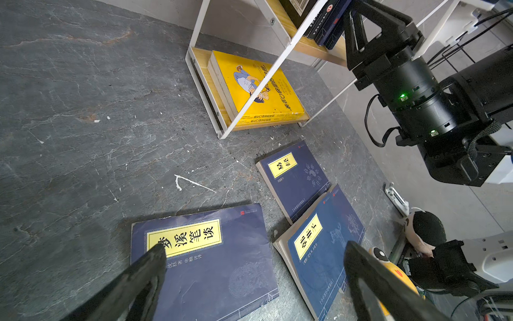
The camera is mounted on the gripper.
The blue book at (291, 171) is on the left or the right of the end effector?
Right.
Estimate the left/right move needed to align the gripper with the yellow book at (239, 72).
Left 3 centimetres.
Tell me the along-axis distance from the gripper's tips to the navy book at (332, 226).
21 centimetres.
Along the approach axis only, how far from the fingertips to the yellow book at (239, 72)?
34 centimetres.
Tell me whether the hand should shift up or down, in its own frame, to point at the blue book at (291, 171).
Down.
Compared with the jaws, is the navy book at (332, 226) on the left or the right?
Right.
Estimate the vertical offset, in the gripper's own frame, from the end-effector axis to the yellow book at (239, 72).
Up 6 centimetres.
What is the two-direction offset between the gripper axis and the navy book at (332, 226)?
Right 17 centimetres, then down 22 centimetres.
